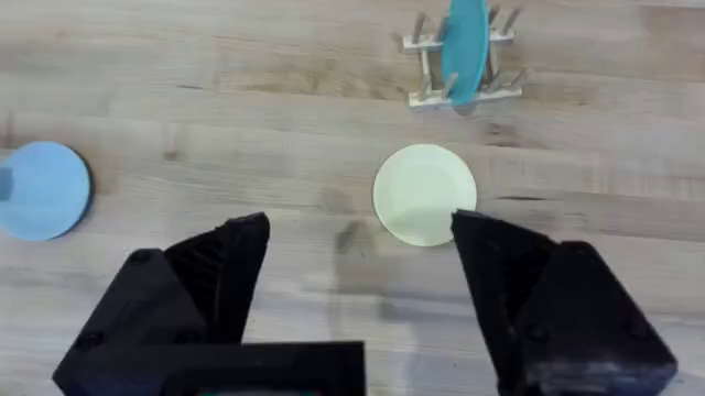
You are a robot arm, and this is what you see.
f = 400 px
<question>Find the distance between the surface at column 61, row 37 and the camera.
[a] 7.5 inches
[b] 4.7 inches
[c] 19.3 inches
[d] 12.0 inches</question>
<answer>[c]</answer>
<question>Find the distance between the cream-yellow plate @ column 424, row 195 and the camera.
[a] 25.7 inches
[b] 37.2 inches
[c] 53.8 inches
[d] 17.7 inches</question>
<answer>[d]</answer>
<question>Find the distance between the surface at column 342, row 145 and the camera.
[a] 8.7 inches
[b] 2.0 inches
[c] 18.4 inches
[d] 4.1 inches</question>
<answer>[c]</answer>
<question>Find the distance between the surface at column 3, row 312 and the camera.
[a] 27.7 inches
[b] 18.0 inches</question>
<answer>[b]</answer>
